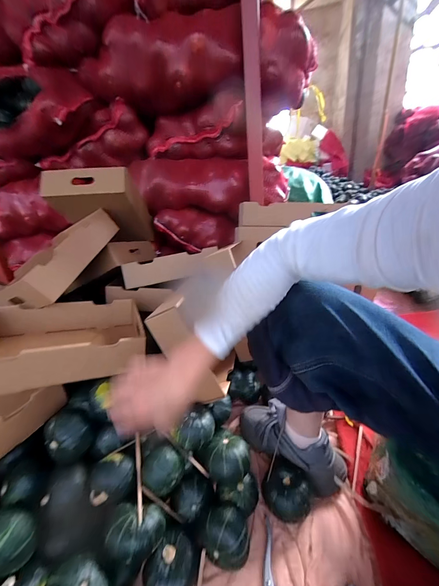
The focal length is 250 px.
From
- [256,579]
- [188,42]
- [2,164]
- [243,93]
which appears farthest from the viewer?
[2,164]

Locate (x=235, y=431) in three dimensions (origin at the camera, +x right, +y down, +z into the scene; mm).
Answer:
(44, 387, 686)

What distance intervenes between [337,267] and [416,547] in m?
0.52

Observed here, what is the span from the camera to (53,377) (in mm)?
492

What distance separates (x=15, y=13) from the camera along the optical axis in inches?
32.58

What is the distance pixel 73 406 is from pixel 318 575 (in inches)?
21.81

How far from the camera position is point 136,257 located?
3.029 ft

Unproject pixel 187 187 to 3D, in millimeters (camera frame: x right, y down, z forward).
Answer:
(-114, -378, 879)

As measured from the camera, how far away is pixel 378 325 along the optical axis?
350mm

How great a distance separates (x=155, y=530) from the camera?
0.43 metres

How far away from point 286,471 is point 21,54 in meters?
1.40

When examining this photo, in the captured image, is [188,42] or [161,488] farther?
[188,42]

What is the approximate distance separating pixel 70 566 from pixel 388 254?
62.6cm

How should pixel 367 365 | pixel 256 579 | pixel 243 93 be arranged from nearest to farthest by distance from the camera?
pixel 367 365
pixel 256 579
pixel 243 93

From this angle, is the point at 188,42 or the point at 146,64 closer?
the point at 188,42

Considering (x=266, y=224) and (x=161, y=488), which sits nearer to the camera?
(x=161, y=488)

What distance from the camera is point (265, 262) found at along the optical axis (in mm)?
316

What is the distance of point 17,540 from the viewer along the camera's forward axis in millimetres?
398

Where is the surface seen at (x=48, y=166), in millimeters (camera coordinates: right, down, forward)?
(-671, -499, 965)

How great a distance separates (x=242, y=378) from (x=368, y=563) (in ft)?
1.36

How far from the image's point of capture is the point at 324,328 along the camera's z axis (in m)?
0.35

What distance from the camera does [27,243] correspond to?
1104 millimetres

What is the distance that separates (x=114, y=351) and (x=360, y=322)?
1.529 ft
